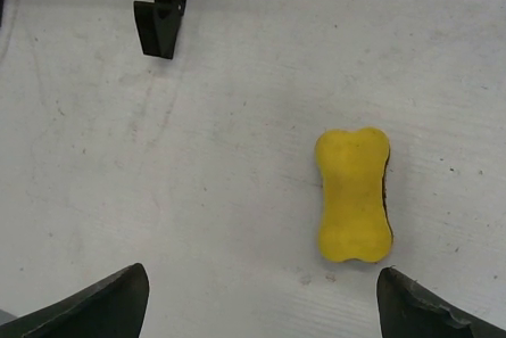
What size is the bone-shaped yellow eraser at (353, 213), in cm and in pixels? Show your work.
Real span: about 6.7 cm
Opposite edges: (352, 132), (355, 258)
Span in pixels = sqrt((355 - 352)^2 + (258 - 132)^2) = 126 px
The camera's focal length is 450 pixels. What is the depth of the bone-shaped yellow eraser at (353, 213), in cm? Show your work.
Depth = focal length * real span / span in pixels = 450 * 6.7 / 126 = 23.9 cm
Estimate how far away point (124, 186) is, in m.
0.30
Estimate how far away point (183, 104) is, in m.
0.29
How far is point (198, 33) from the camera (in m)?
0.28
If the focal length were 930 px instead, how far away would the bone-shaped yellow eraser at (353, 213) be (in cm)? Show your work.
Depth = focal length * real span / span in pixels = 930 * 6.7 / 126 = 49.5 cm
